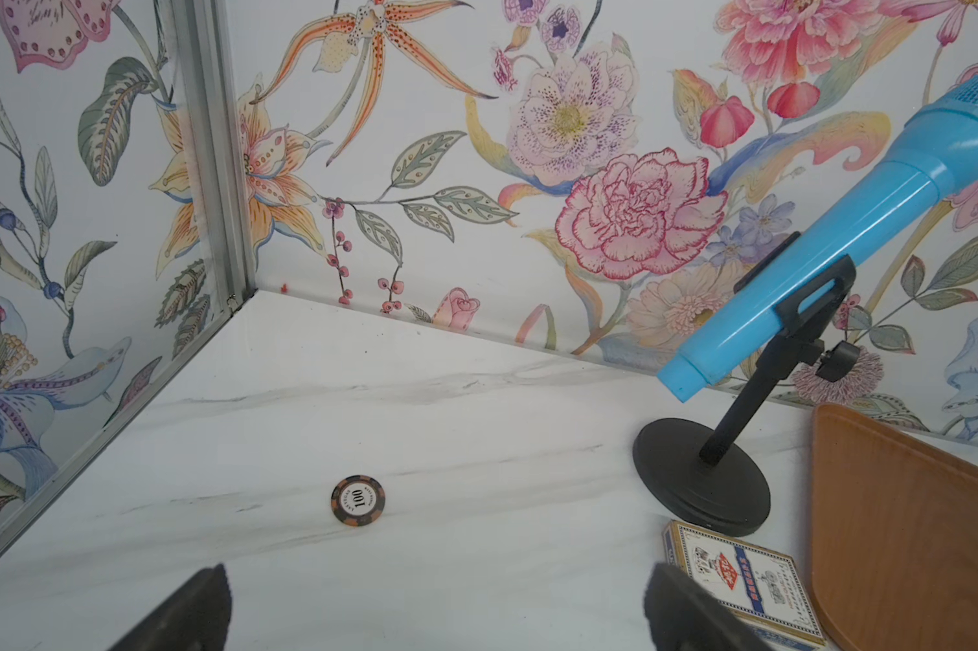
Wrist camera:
- vertical error from the gripper axis to the blue microphone at (914, 176), wrist view: 5.8 cm up.
- Euclidean distance to the poker chip at (357, 503) from fingertips: 24.5 cm.
- lateral correction for the blue microphone at (914, 176): Right.
- the blue microphone at (914, 176) forward separation from the gripper tips along the gripper's axis: 19.3 cm.
